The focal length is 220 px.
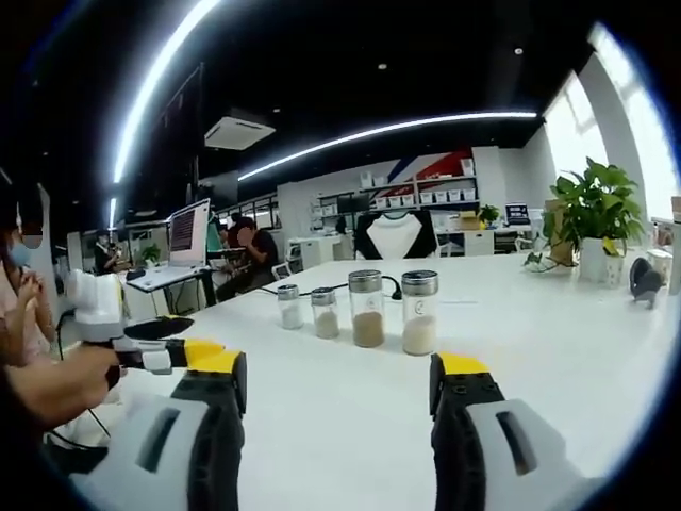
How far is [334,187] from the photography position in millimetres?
5776

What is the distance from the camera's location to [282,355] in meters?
0.343

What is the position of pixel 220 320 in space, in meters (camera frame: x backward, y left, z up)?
(-0.504, 0.300, -0.171)

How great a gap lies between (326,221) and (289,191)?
131.5 centimetres

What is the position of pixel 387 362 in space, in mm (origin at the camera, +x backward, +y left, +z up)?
(-292, -73, -156)

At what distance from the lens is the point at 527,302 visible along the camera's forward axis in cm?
36.0

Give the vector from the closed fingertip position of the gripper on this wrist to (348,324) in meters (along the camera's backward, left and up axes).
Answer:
(-0.316, -0.011, -0.087)

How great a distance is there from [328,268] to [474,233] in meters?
2.072

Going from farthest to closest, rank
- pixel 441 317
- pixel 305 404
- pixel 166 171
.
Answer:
pixel 166 171
pixel 441 317
pixel 305 404

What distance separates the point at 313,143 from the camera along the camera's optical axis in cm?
401.5

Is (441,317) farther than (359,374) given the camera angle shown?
Yes

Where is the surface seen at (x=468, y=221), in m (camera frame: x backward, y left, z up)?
(-2.496, -1.678, 0.417)

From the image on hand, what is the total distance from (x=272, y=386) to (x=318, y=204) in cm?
599.4

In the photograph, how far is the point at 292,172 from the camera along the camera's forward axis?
18.533 feet

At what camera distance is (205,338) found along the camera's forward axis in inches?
15.96

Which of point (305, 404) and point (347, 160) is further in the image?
point (347, 160)

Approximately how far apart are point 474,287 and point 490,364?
356 millimetres

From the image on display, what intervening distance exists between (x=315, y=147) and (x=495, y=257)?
12.624ft

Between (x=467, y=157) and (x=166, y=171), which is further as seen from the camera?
(x=467, y=157)

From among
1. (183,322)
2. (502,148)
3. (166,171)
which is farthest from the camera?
(502,148)

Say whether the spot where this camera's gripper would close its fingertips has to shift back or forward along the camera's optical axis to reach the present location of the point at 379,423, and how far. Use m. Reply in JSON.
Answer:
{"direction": "forward", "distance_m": 0.052}

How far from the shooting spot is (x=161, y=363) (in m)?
0.153

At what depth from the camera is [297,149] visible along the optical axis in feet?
13.577

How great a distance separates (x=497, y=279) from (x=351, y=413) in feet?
1.962

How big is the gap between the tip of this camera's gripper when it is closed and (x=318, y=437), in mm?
136

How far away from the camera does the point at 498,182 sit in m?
3.699

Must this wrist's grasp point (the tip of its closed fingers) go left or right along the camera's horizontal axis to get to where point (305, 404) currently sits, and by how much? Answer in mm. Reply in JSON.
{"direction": "left", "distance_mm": 49}
